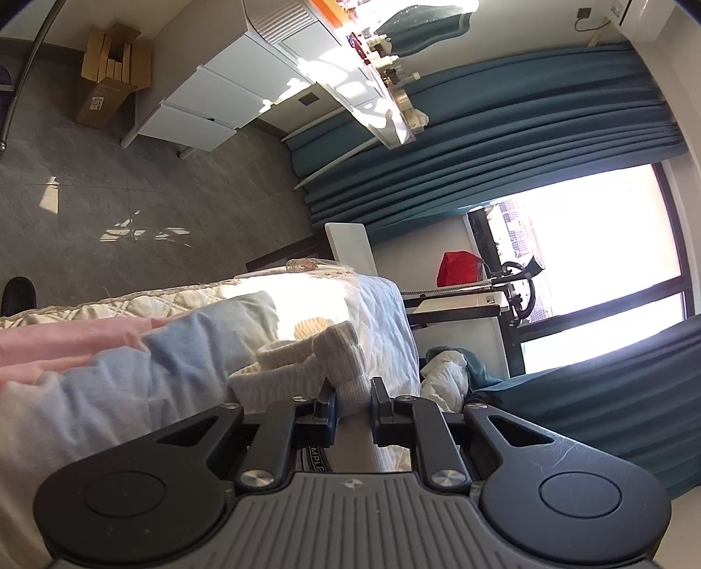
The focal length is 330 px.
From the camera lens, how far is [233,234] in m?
1.327

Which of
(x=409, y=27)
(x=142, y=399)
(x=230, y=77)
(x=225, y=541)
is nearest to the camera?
(x=225, y=541)

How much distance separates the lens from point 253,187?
152.3 cm

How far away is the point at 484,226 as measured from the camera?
1.712 meters

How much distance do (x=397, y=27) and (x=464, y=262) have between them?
1.209 meters

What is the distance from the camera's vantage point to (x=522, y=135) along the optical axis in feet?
4.719

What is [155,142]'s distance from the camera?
98.5 centimetres

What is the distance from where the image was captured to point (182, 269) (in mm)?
1038

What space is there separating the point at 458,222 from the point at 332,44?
3.999 feet

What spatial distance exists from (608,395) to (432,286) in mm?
1267

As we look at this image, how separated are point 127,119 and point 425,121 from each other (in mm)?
1405

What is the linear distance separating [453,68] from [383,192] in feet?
2.991

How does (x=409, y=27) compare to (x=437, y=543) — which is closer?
(x=437, y=543)

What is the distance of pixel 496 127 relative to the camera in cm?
149.0

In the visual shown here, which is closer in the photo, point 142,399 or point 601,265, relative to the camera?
point 142,399

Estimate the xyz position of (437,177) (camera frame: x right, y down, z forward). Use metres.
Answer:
(0.455, -0.693, 1.649)

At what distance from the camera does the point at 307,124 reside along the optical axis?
1772 millimetres

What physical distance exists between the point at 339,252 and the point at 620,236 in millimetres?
1713

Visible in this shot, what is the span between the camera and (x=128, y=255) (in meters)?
0.839

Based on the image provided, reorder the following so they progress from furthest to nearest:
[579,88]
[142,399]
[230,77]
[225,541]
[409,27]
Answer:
[579,88] → [409,27] → [230,77] → [142,399] → [225,541]

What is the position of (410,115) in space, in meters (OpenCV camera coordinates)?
(0.290, -0.979, 1.467)

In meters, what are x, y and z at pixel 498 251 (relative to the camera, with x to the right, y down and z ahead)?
(0.826, -0.303, 1.730)

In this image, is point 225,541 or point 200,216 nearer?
point 225,541
